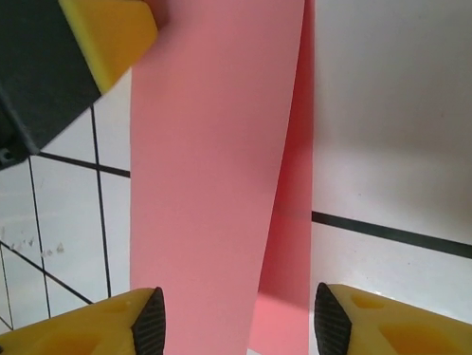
Taken left-right from the claw, the paper at 211,91 is located 1.1 cm left.
Along where the gripper points, the separation between its tips and the paper at 211,91 is 8.3 cm.
